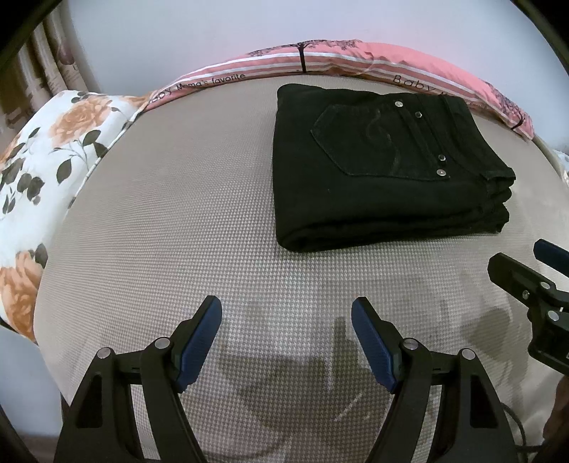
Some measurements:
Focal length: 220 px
is the point at column 200, row 209 behind the pink striped pillow at column 356, row 61 depth-wise no
If I'm looking through this camera, how far away is the grey textured mat at column 178, row 221? Tell me briefly. Its depth is about 20.0 cm.
Along the viewing direction, how far away is the point at column 187, row 112? Tell me briefly. Somewhere near 33.0 cm.
Say the depth of the point at column 266, row 144. Tell me briefly. It's roughly 24.3 cm from the lens.
i need the depth for the point at column 120, row 233
Tell me briefly. Roughly 20.2 cm from the viewpoint.
What is the direct line distance between the pink striped pillow at column 356, row 61 and the grey textured mat at column 178, row 221? Tell me briefly. About 41.2 cm apart.
Tell me the distance from the camera to the point at column 294, row 418. Tell me briefly. Roughly 11.1 cm.
